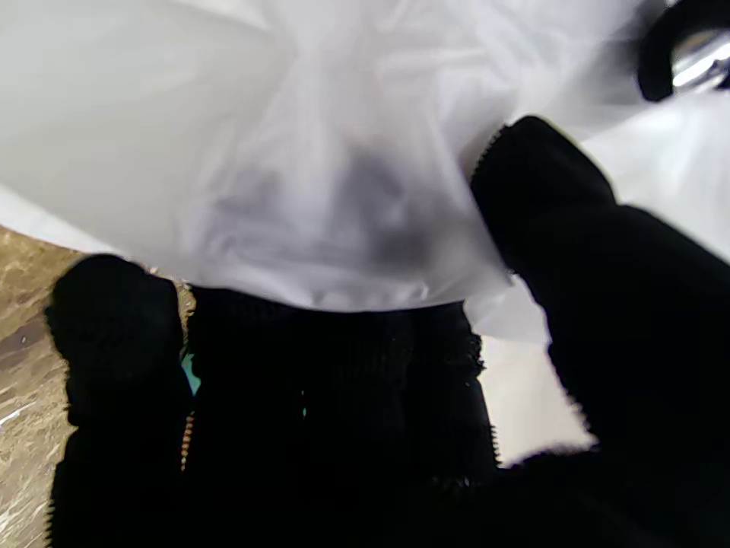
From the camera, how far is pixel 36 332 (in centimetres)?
15.2

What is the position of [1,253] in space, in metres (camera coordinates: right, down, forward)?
(-0.110, -0.006, 0.119)

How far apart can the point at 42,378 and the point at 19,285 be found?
6.3 centimetres

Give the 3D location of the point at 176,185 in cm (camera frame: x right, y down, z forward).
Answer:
(-4.5, -2.1, 9.7)

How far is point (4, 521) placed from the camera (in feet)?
0.76

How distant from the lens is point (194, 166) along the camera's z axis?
97 mm

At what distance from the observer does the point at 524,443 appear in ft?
2.03

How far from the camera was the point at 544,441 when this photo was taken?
61.6cm

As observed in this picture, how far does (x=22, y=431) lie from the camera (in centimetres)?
18.5

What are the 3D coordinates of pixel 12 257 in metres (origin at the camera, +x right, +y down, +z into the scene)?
(-0.109, -0.005, 0.123)

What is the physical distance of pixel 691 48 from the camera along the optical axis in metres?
0.09

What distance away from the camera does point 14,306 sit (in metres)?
0.14

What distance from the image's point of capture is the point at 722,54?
0.299 feet
